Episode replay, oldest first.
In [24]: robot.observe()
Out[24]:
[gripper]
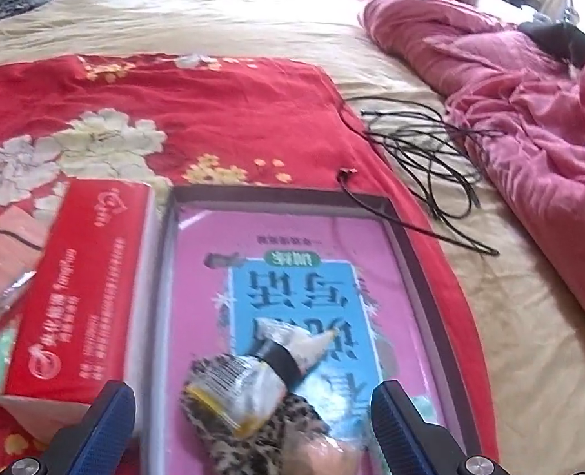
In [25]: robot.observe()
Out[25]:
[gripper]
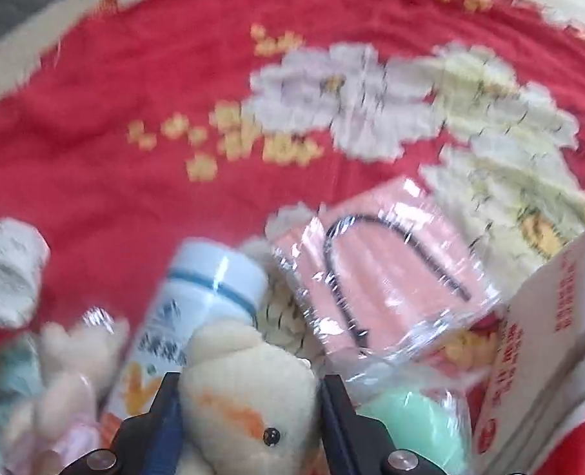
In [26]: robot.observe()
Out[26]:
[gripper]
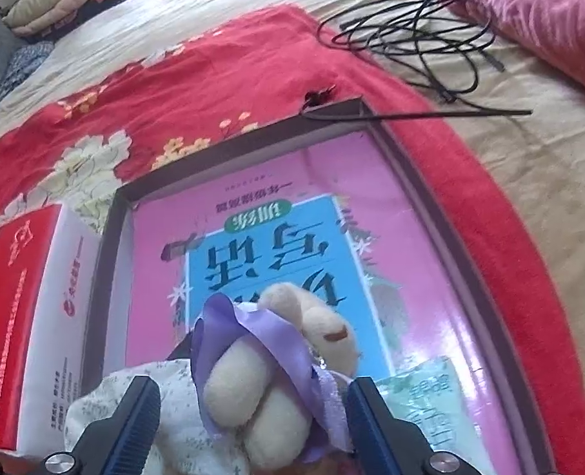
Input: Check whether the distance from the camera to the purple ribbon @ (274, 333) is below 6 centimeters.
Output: no
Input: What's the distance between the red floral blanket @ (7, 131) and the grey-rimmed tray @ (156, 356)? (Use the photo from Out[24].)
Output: In the real scene, the red floral blanket @ (7, 131) and the grey-rimmed tray @ (156, 356) are separated by 44.8 centimeters, point to point.
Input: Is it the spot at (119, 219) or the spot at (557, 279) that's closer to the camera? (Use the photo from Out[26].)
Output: Comparing how far the spot at (119, 219) and the spot at (557, 279) are from the camera, the nearer is the spot at (557, 279).
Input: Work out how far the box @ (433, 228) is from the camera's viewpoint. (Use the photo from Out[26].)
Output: The box @ (433, 228) appears at a camera distance of 23.1 centimeters.
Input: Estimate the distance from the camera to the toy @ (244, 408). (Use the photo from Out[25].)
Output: Judging by eye, the toy @ (244, 408) is 9.7 centimeters from the camera.
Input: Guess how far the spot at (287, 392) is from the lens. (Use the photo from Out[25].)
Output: The depth of the spot at (287, 392) is 10.3 centimeters.
